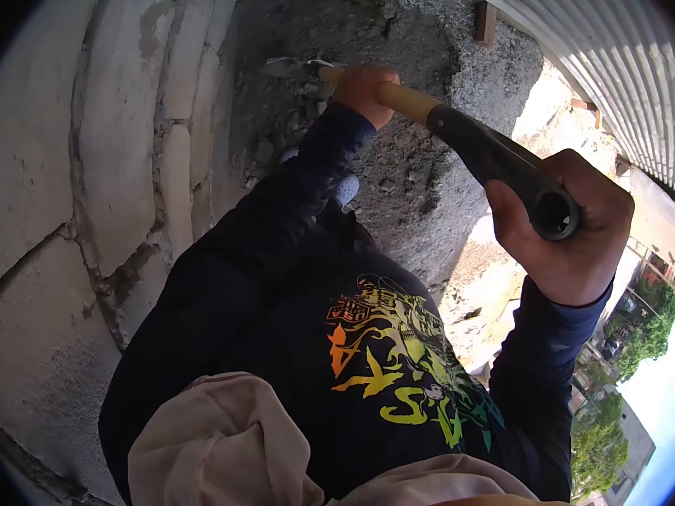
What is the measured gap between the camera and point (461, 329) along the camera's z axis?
2.261 m

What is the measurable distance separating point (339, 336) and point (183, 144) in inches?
20.64

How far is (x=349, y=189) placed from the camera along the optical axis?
126.5 centimetres

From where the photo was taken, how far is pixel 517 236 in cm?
11.6

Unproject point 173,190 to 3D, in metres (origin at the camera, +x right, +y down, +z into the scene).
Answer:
(-0.332, -0.128, 0.440)

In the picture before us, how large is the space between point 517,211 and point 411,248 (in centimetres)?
135.4

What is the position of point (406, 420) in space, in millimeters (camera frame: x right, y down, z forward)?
(44, 108, 138)

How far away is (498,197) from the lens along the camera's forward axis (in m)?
0.124

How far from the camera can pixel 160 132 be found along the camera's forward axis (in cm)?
33.9

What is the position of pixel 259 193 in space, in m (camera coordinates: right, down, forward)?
(-0.098, -0.074, 0.310)

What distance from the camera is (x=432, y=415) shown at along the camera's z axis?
0.480ft

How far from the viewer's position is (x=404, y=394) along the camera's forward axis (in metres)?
0.159

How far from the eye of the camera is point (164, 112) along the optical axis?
32.3cm

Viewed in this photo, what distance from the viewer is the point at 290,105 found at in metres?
1.029

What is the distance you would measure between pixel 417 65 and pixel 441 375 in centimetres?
109.1
